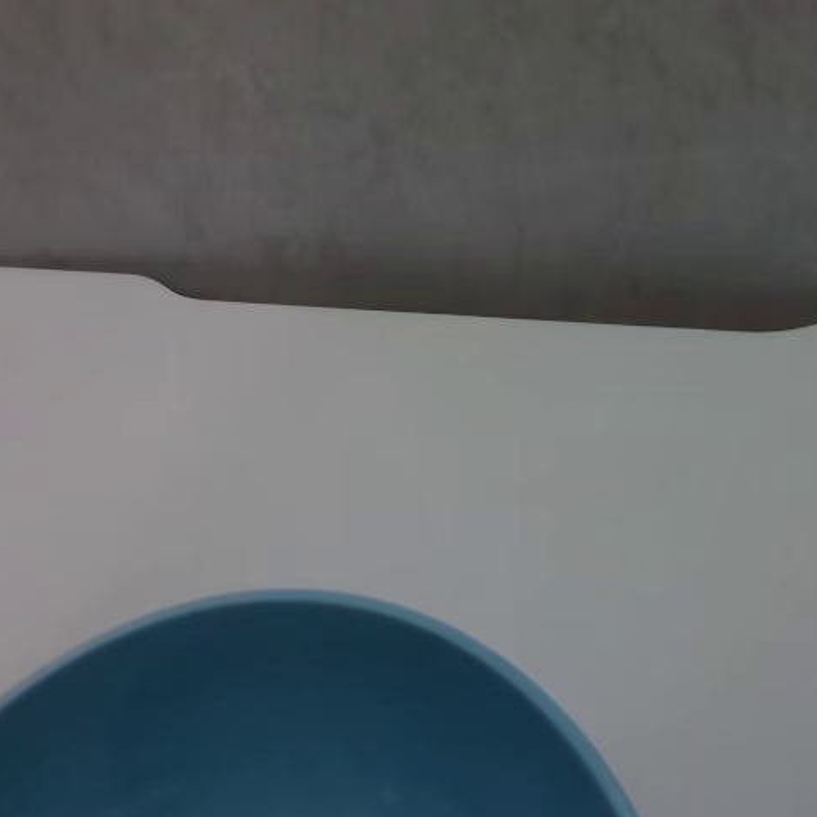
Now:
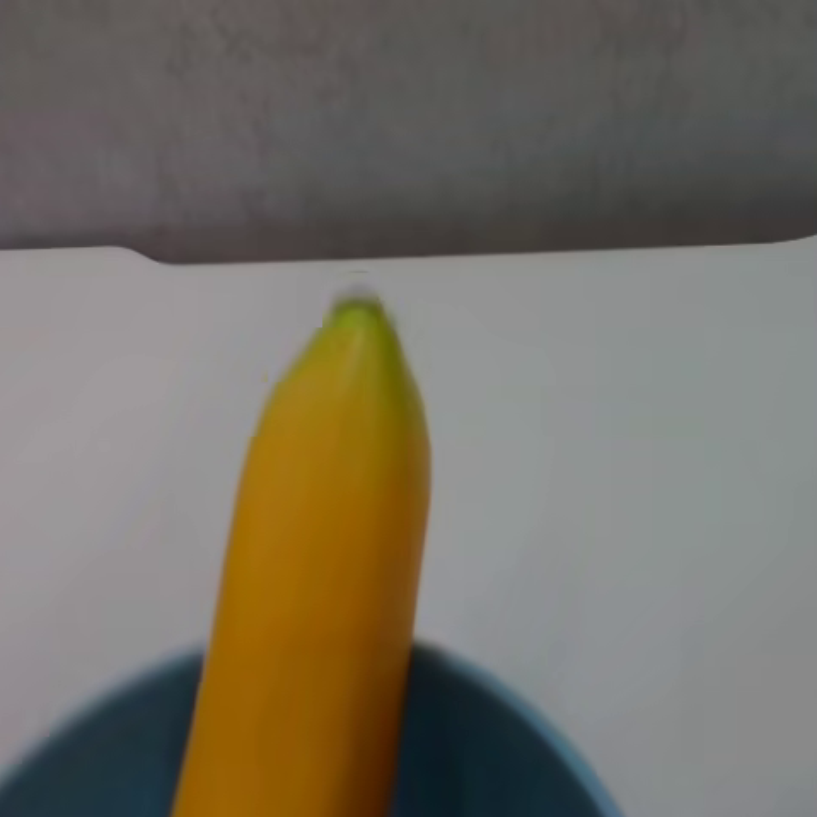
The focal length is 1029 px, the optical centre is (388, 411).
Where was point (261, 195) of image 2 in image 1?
[282, 240]
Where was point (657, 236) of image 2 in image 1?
[654, 315]
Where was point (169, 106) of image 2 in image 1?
[202, 150]
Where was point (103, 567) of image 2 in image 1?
[116, 596]
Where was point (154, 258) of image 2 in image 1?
[175, 290]
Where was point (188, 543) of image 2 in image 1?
[197, 579]
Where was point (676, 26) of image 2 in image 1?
[687, 127]
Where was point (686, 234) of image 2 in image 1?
[681, 316]
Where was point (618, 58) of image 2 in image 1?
[631, 150]
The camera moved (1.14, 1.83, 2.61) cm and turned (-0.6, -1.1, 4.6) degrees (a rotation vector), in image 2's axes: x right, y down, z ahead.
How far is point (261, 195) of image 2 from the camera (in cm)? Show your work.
Match in image 1: (282, 240)
Lens distortion: small
Without the rotation = (282, 240) rotated by (0.6, 1.1, -4.6) degrees = (288, 238)
Shift in y = 238 − 195 = 43 px
Pixels from centre = 238 − 411 = -173 px
Depth = (focal length × move down − pixels from centre × move ahead) / shift = (1029 × 1.83 − (-173) × 2.61) / 43 = (1883.07 − (-451.53)) / 43 = 2334.6 / 43 = 54.3 cm
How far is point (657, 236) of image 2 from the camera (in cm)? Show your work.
Match in image 1: (654, 315)
Lens distortion: small
Without the rotation = (654, 315) rotated by (0.6, 1.1, -4.6) degrees = (666, 282)
Shift in y = 282 − 236 = 46 px
Pixels from centre = 282 − 411 = -129 px
Depth = (focal length × move down − pixels from centre × move ahead) / shift = (1029 × 1.83 − (-129) × 2.61) / 46 = (1883.07 − (-336.69)) / 46 = 2219.76 / 46 = 48.3 cm
